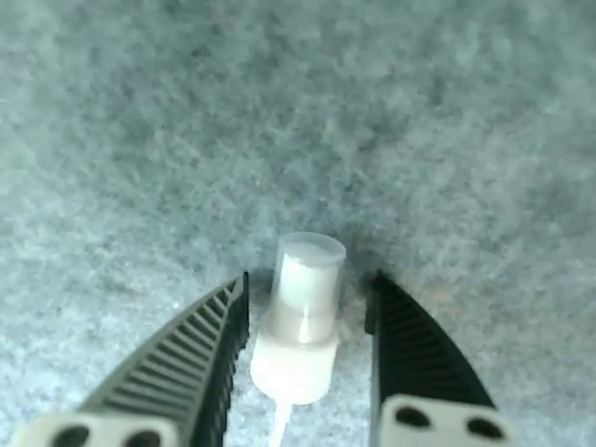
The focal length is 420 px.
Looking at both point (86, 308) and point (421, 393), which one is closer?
point (421, 393)

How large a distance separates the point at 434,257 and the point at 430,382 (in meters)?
0.048

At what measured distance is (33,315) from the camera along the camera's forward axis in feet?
0.415

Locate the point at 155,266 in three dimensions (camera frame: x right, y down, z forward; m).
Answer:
(-0.042, 0.012, 0.123)

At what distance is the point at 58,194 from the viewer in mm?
110

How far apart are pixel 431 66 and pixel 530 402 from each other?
0.411 ft

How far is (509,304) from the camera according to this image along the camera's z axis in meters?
0.135

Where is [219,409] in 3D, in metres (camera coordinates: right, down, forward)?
(-0.017, 0.039, 0.091)

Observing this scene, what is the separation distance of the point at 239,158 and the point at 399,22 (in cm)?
5.0

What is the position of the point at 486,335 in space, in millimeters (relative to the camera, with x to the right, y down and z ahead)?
(63, 36, 139)

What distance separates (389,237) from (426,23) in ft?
0.181

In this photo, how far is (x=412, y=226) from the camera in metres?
0.119

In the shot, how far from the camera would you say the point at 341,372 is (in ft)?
0.476

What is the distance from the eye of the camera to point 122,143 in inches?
4.17

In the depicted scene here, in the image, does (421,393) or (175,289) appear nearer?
(421,393)

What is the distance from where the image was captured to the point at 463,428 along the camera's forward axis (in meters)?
0.071

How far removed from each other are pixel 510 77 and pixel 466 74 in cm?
1.2

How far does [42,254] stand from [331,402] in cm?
10.5

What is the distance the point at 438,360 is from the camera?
9.2 cm

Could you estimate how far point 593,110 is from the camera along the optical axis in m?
0.109
